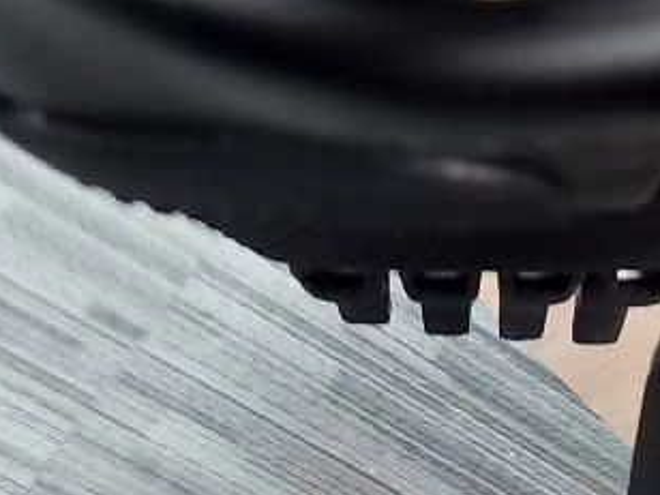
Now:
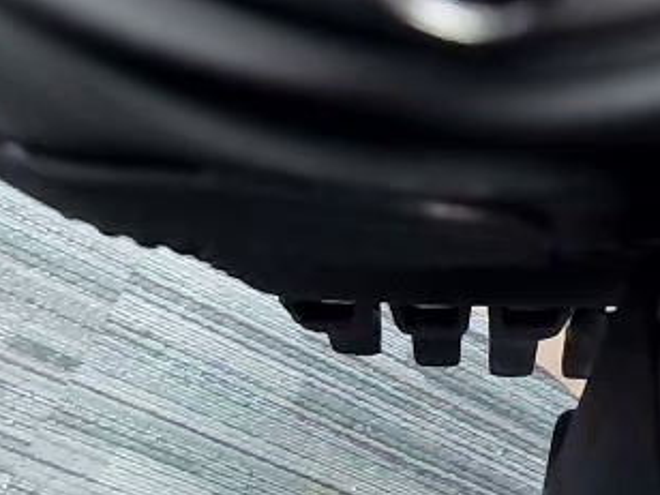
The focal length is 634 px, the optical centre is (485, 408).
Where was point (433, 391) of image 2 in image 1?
[456, 391]
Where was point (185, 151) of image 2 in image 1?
on the gripper
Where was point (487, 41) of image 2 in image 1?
moved
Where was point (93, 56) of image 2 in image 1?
on the gripper
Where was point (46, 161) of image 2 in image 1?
on the gripper
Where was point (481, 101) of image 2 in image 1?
moved
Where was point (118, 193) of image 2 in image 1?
on the gripper
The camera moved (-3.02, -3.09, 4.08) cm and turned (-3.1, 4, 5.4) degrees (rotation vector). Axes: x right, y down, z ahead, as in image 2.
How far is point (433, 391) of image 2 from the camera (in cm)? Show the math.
In image 1: (456, 391)
Lens distortion: small
Corrected for the turn = (456, 391) rotated by (3.1, -4, -5.4) degrees = (408, 361)
Shift in y = 361 − 391 = -30 px
Pixels from centre = 361 − 408 = -47 px
Depth = (focal length × move down − pixels from centre × move ahead) / shift = (634 × (-3.09) − (-47) × 4.08) / (-30) = (-1959.06 − (-191.76)) / (-30) = -1767.3 / (-30) = 58.9 cm
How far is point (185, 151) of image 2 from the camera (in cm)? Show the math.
In image 1: it moves with the camera, so can't triangulate
Depth by eye ≈ 4.5 cm
